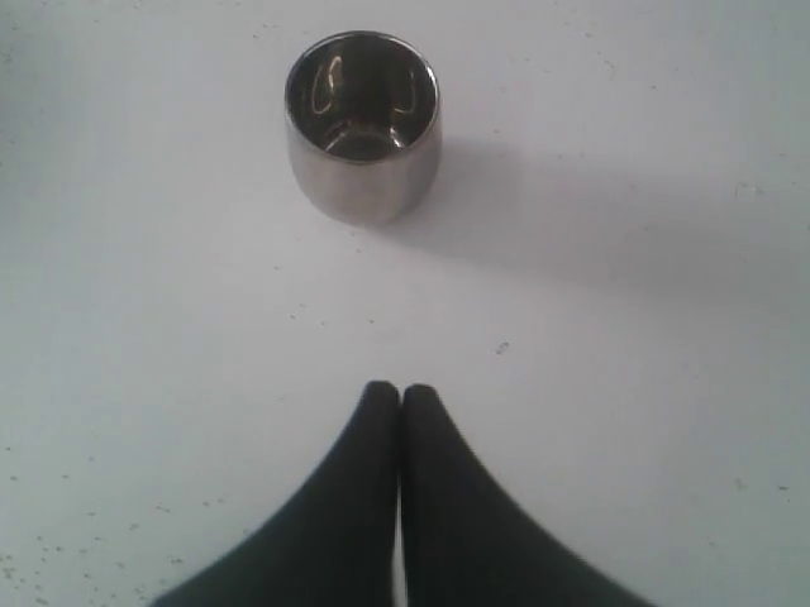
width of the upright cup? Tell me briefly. The upright cup: about 6.9 centimeters.
